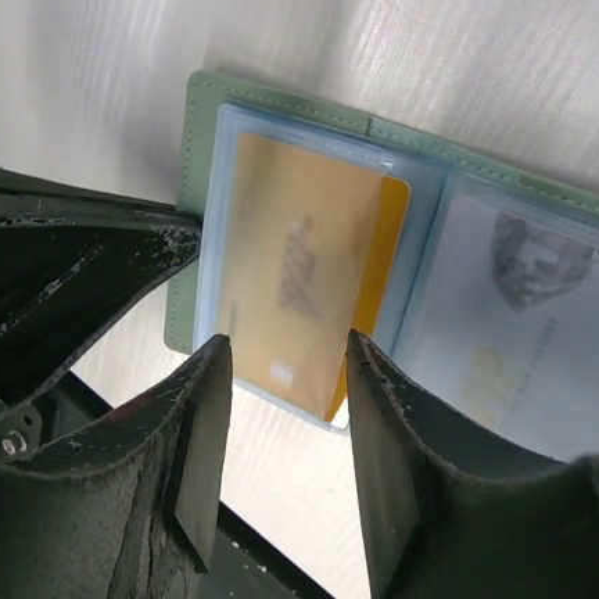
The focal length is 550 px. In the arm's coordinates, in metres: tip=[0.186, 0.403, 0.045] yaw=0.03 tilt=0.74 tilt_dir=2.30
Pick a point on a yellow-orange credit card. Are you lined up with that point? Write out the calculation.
Yellow-orange credit card: at (314, 228)
Where the gripper would land if lowered straight down: (330, 314)
Gap right in the image ≈ -0.006 m
Gap up in the image ≈ 0.026 m
Image right, in the arm's axes = (cos(yaw), sin(yaw)) = (cos(0.03), sin(0.03)) = (1.000, 0.030)
Image up, in the arm's axes = (-sin(yaw), cos(yaw)) = (-0.030, 1.000)
Move = gap right × image right + gap up × image up = -0.006 × (1.000, 0.030) + 0.026 × (-0.030, 1.000) = (-0.007, 0.026) m
Goal = tip + move = (0.186, 0.403) + (-0.007, 0.026) = (0.179, 0.429) m
Length of the move = √((-0.007)² + 0.026²) = 0.027 m
Lined up (within 0.02 m)? 0.027 ≥ 0.02, so no
